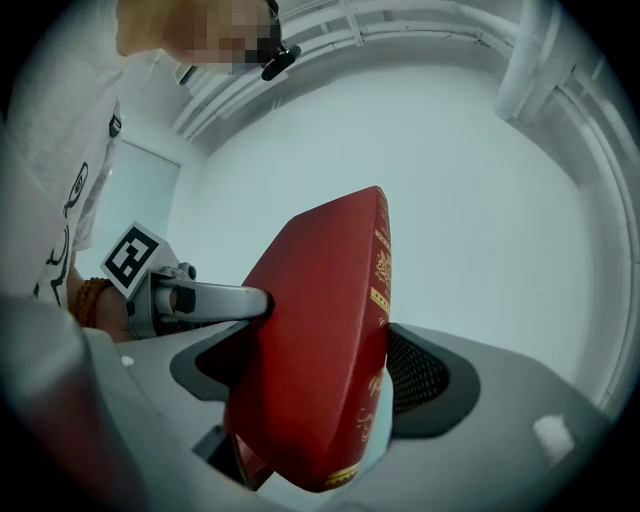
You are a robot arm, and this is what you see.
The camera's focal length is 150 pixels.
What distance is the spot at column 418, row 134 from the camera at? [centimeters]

57.6cm

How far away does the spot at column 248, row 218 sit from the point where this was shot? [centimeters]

99.4cm

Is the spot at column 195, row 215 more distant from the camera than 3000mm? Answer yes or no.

No

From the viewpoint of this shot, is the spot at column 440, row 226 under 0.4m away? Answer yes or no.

No

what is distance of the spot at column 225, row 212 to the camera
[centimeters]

113.0cm

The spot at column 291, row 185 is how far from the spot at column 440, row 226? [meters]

0.814m

